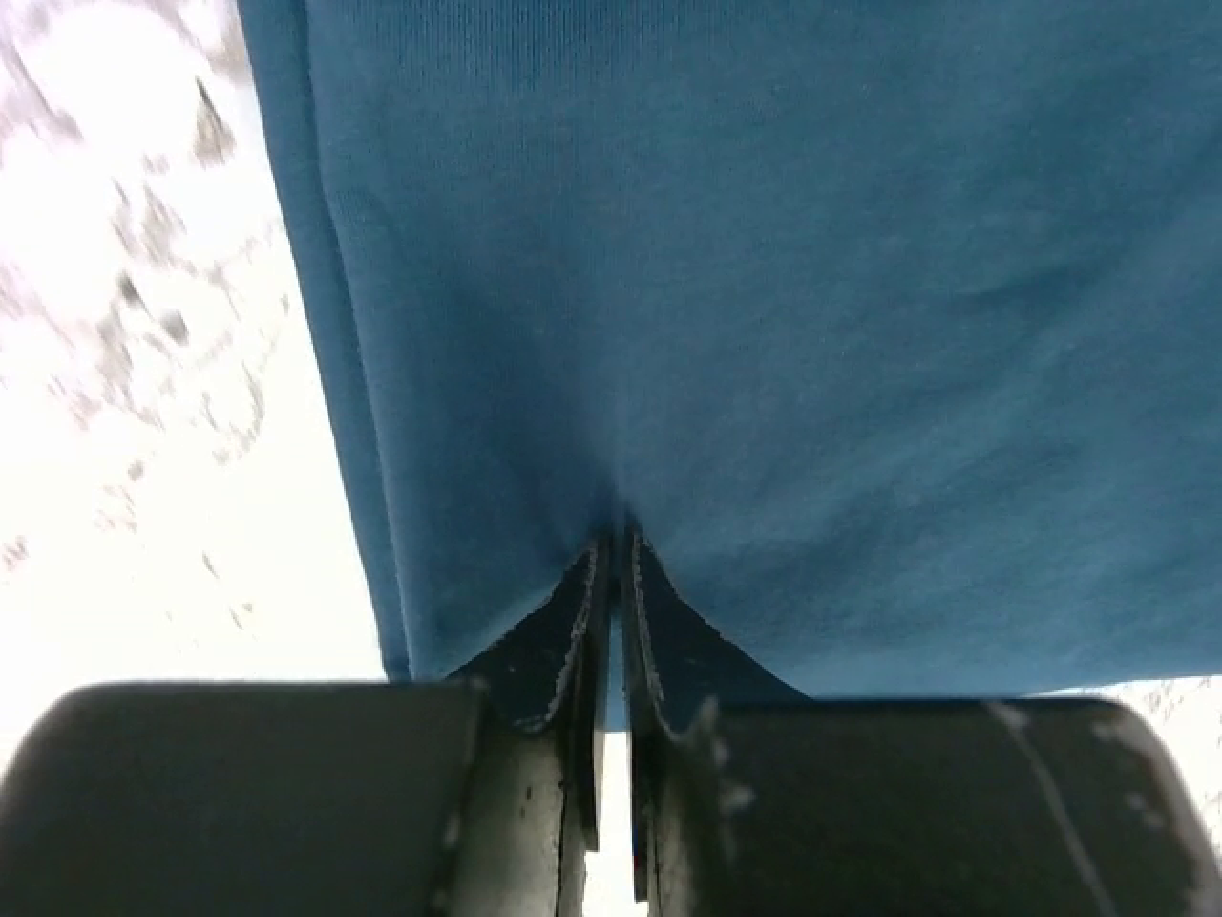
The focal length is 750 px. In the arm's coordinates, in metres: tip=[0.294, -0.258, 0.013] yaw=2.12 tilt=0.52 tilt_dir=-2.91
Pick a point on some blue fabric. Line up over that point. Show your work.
Blue fabric: at (829, 291)
Where the gripper would land: (613, 554)
Error right in the image ≈ 0.039 m
Error up in the image ≈ 0.051 m
Image right, in the arm's axes = (cos(yaw), sin(yaw)) = (cos(2.12), sin(2.12)) = (-0.522, 0.853)
Image up, in the arm's axes = (-sin(yaw), cos(yaw)) = (-0.853, -0.522)
Move = error right × image right + error up × image up = 0.039 × (-0.522, 0.853) + 0.051 × (-0.853, -0.522) = (-0.064, 0.007) m
Target = tip + move = (0.294, -0.258) + (-0.064, 0.007) = (0.230, -0.251) m
Distance to move = √((-0.064)² + 0.007²) = 0.064 m
Already lined up (within 0.02 m)? 0.064 ≥ 0.02, so no
